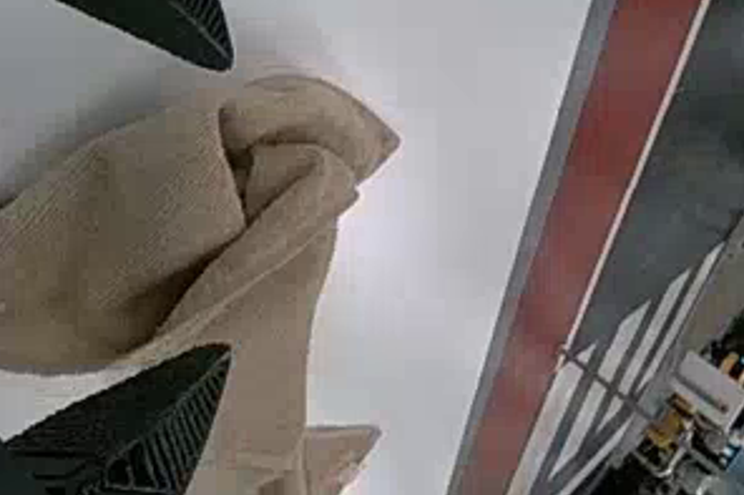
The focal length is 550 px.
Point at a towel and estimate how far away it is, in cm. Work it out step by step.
Position in the image: (164, 242)
Edges: (16, 199), (317, 290)
Span in the image = √((317 − 16)² + (290 − 199)²) = 314 px
True span ≈ 17.6 cm
Distance = focal length × true span / span in the image = 550 × 17.6 / 314 = 30.8 cm
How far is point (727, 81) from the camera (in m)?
3.54
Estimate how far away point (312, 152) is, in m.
0.32
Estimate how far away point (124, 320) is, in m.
0.30
